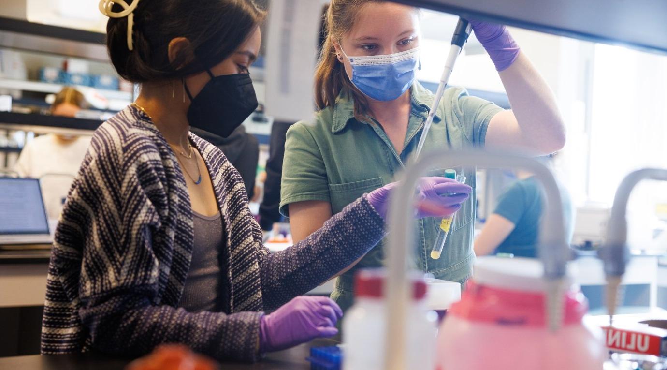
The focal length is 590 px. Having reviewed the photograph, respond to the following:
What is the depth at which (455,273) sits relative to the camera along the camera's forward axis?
148 cm

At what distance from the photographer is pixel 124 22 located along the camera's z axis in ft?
4.06

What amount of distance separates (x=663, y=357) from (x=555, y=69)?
198 inches

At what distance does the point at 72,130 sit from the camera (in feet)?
10.2

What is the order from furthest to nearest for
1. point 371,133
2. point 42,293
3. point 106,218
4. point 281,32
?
point 42,293
point 371,133
point 106,218
point 281,32

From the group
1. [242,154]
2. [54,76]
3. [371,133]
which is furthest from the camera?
[54,76]

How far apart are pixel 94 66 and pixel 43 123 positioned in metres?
2.47

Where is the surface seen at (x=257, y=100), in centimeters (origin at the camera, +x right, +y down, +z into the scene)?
(-18, -20, 141)

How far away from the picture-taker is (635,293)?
4465mm

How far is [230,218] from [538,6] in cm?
80

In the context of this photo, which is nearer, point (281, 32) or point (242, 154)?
point (281, 32)

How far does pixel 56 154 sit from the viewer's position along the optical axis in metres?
3.71

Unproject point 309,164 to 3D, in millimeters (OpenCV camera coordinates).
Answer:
(-60, -52, 1494)

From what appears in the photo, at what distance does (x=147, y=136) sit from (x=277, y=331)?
0.45m

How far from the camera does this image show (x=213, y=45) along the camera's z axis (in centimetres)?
126

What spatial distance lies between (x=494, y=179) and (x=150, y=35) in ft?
13.8

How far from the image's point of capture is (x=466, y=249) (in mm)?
1513

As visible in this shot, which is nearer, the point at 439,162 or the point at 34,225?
the point at 439,162

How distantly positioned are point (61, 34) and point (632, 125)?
465cm

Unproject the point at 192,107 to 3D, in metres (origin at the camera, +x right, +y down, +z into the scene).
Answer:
(-0.31, -0.17, 1.32)

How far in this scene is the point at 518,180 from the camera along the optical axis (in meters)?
3.47

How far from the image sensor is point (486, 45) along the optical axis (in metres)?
1.31

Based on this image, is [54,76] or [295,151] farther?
[54,76]
